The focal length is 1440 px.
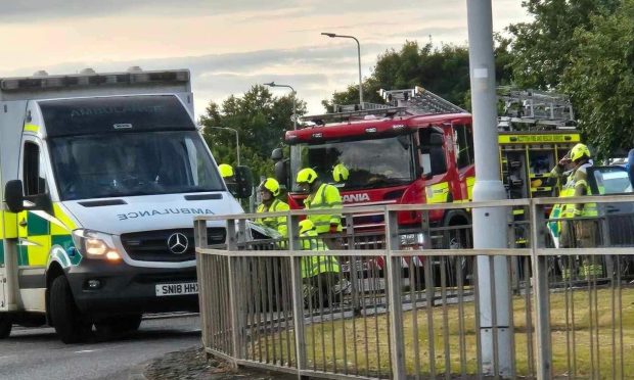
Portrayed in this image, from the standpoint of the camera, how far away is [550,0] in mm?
63438

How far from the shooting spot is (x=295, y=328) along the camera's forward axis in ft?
31.9

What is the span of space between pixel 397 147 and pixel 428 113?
203cm

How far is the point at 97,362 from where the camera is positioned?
1288 centimetres

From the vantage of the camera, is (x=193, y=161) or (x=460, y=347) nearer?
(x=460, y=347)

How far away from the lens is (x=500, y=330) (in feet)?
24.4

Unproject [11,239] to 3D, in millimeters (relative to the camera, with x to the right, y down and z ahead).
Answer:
(-3427, 557, 16172)

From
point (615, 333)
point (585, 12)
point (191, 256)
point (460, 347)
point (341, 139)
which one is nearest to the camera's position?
point (615, 333)

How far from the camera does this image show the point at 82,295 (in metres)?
14.6

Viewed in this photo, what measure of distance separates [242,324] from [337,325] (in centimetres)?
164

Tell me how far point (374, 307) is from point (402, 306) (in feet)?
1.42

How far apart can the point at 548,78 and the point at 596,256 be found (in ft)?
185

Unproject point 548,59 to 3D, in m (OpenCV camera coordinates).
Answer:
(10.02, -5.64, 62.31)

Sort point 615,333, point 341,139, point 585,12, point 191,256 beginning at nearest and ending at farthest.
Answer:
1. point 615,333
2. point 191,256
3. point 341,139
4. point 585,12

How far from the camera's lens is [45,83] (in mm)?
16312

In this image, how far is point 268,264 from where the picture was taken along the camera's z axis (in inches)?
393

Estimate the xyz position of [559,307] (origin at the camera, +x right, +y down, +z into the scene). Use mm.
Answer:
(1176, 572, 6973)

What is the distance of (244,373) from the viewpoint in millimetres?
10617

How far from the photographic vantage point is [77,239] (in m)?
14.7

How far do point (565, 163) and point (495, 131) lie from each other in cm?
1438

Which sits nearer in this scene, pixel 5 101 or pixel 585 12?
pixel 5 101

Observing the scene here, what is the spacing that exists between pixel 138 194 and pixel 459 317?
318 inches
